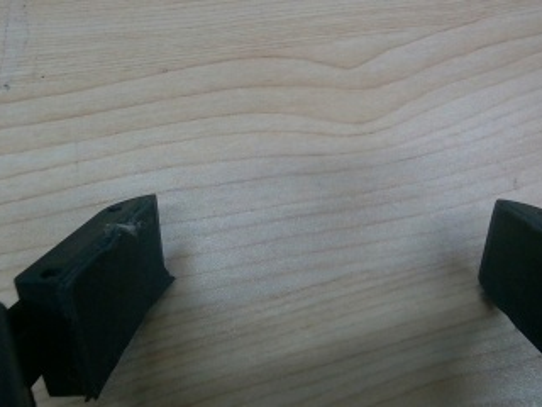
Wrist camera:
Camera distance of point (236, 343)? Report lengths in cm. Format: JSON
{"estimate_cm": 9.2}

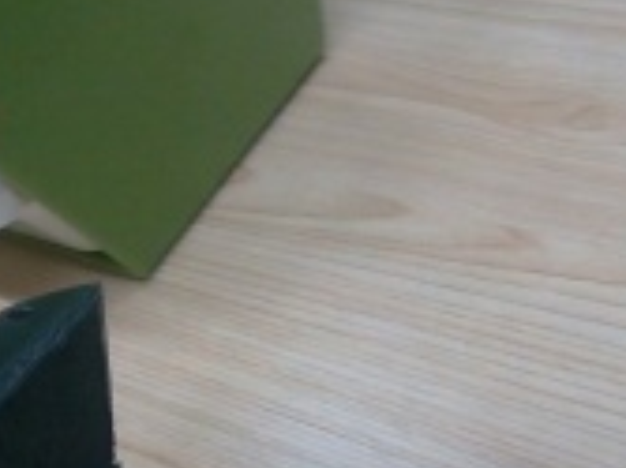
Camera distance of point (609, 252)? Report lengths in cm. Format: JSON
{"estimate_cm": 21.2}

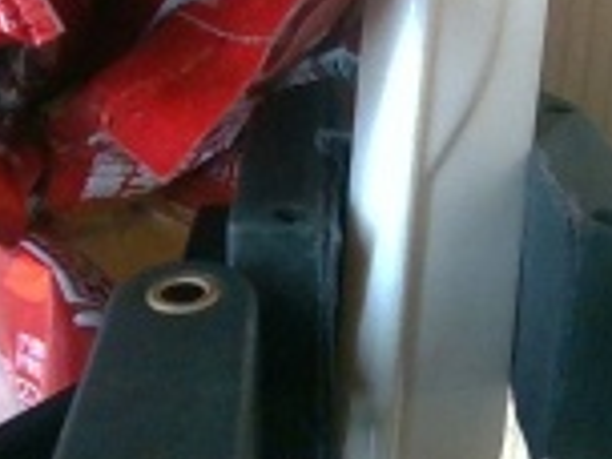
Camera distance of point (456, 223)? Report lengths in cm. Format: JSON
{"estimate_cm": 8.2}

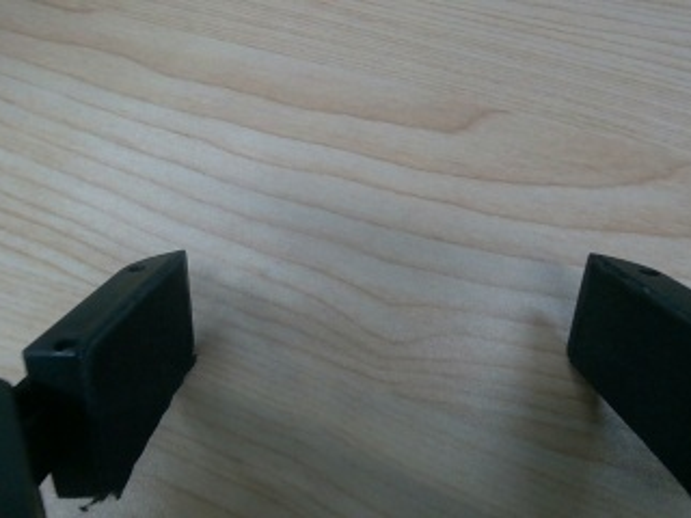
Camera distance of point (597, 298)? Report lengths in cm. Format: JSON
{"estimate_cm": 8.3}

